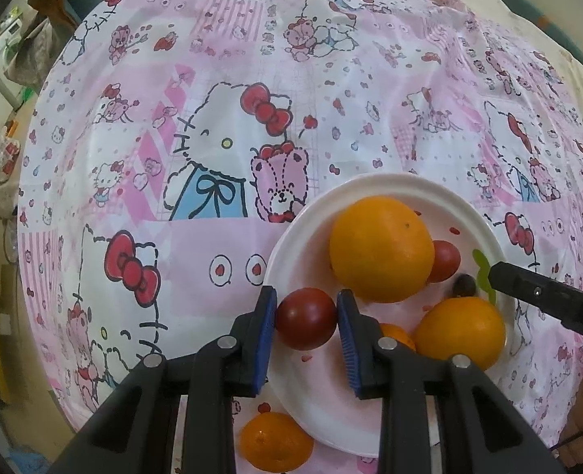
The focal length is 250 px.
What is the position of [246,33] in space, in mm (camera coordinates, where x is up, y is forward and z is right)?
(237, 218, -56)

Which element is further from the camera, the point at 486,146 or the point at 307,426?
the point at 486,146

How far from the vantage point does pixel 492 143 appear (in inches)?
7.75

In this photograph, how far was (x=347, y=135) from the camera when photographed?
7.24 inches

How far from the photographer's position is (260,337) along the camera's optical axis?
83 millimetres

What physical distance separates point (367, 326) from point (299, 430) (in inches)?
3.40

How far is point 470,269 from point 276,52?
11.06 inches

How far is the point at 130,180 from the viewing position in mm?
146

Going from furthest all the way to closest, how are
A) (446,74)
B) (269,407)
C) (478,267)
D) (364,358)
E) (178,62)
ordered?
(446,74) > (178,62) > (478,267) > (269,407) > (364,358)

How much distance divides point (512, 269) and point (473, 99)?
9.13 inches

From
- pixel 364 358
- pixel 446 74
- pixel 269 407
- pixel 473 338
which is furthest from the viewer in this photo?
pixel 446 74

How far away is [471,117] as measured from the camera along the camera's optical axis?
205 mm

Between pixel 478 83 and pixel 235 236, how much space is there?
368 millimetres

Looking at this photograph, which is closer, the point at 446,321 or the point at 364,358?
the point at 364,358

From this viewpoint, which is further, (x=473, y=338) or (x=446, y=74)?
(x=446, y=74)

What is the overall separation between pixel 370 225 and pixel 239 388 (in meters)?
0.10

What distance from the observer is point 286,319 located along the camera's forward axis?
0.11 metres

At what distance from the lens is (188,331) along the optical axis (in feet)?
0.45

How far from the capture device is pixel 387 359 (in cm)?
6.6

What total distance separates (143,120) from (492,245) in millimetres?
305

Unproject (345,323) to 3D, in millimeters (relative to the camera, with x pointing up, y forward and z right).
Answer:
(-34, 93, 21)

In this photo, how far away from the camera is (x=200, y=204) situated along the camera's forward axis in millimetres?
156

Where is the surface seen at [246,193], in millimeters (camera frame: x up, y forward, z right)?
(29, 162, -30)
